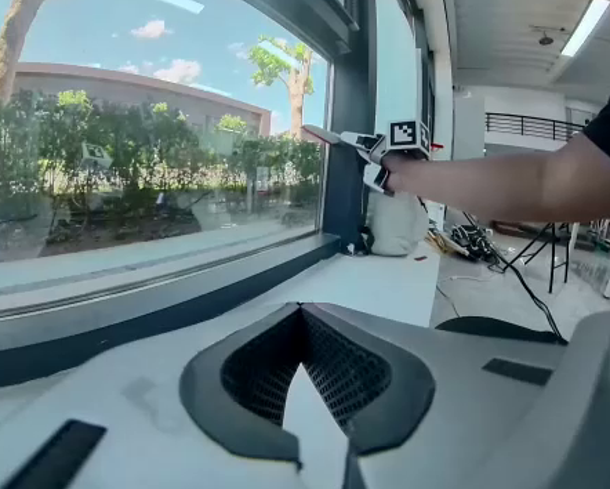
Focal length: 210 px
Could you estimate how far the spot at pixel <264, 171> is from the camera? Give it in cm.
46.6 cm.
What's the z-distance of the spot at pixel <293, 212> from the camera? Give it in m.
0.597 m.
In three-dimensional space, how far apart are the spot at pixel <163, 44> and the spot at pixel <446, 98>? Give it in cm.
336.9 cm.
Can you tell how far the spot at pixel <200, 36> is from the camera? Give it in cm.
23.2 cm.
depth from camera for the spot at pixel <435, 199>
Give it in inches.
14.2 in.
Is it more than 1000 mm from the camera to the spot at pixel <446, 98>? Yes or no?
Yes.
